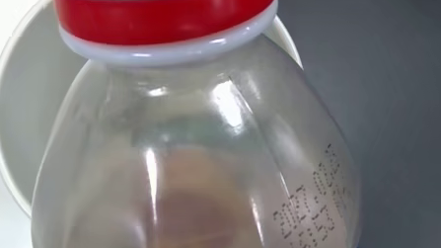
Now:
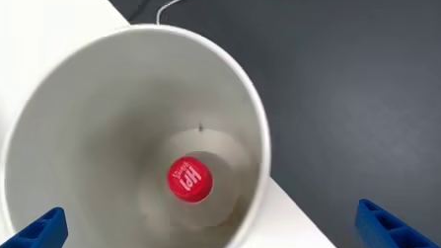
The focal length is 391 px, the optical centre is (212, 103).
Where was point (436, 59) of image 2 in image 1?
[378, 38]
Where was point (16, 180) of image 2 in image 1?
[5, 118]
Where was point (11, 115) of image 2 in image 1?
out of view
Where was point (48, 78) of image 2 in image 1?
[50, 2]
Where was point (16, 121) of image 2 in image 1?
[9, 48]
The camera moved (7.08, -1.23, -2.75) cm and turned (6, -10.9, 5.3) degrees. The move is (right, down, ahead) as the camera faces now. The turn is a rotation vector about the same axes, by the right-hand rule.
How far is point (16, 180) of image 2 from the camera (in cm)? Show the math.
Match in image 1: (5, 118)
Lens distortion: small
Corrected for the turn = (5, 118) rotated by (-6, 10.9, -5.3) degrees = (95, 171)
Shift in x = 95 - 16 = 79 px
Pixels from centre = 95 - 212 = -117 px
Depth = (focal length * move right - pixels from centre * move ahead) / shift = (391 * 7.08 - (-117) * (-2.75)) / 79 = (2768.28 - 321.75) / 79 = 2446.53 / 79 = 31.0 cm
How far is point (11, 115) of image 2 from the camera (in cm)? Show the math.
Match in image 1: out of view, so can't triangulate
Depth ≈ 59.3 cm
